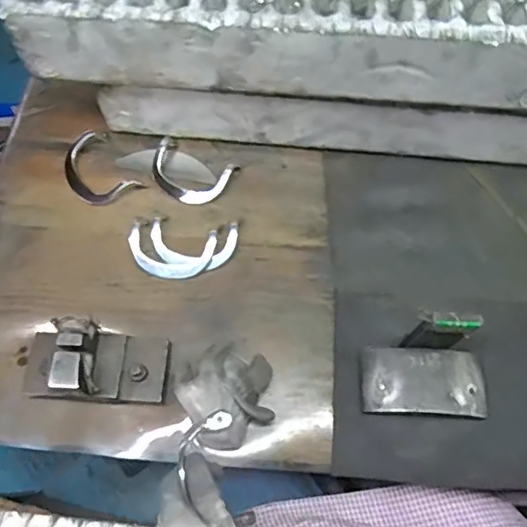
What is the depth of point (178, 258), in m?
0.582
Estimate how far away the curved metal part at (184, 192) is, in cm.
63.8
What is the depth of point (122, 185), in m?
0.628
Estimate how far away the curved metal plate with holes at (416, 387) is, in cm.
51.3
